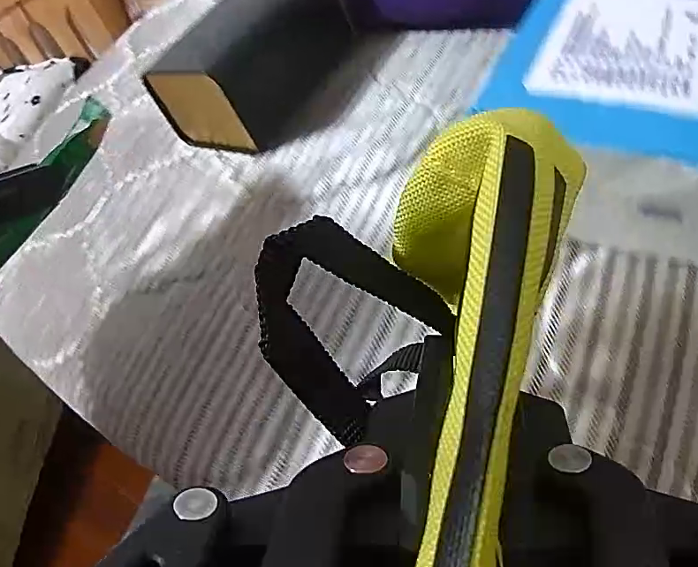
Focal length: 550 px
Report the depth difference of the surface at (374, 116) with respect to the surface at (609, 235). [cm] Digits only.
10.9
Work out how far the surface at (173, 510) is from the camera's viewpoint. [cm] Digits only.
7.5
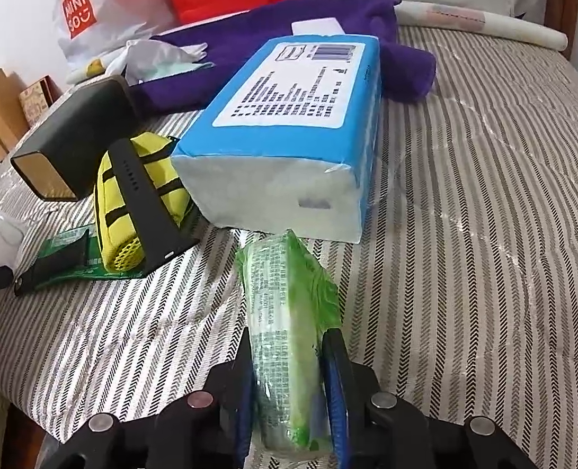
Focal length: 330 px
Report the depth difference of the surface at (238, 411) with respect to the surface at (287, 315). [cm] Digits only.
-2.6
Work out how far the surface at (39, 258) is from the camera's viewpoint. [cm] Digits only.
20.6
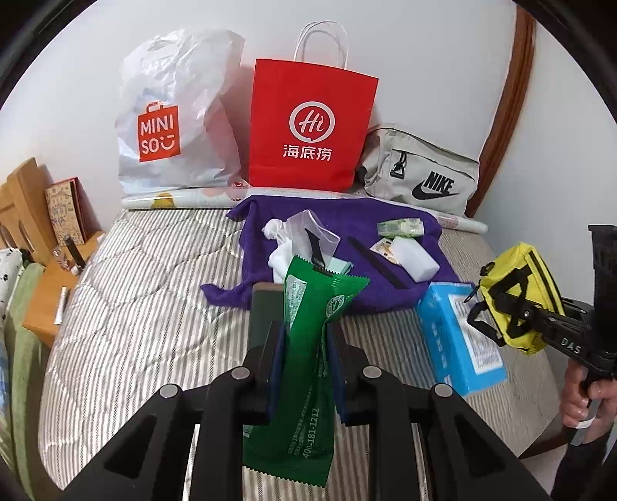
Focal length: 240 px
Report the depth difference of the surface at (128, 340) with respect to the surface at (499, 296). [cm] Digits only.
5.0
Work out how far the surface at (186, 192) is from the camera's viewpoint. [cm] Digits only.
37.7
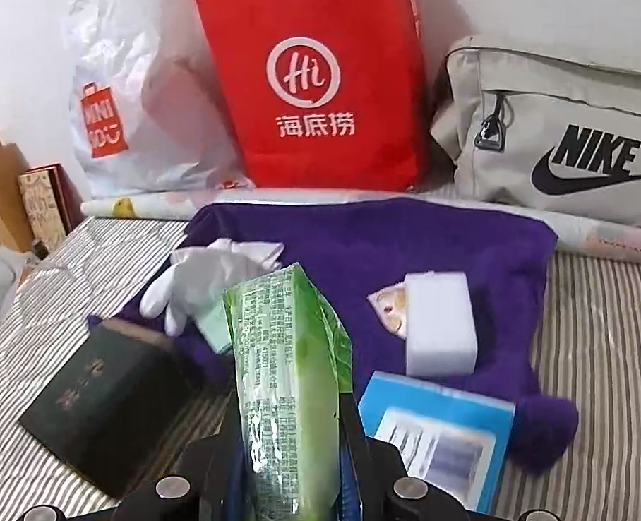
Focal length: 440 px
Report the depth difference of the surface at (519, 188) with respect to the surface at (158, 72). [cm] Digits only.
-6.5
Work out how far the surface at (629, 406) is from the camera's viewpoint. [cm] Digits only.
25.3
